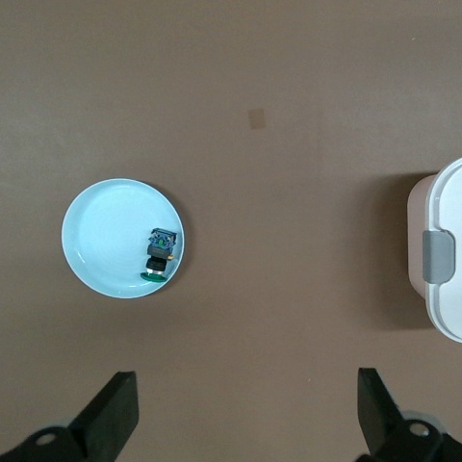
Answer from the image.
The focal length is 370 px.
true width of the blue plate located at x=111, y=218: 0.186 meters
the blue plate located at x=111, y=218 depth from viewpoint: 0.579 meters
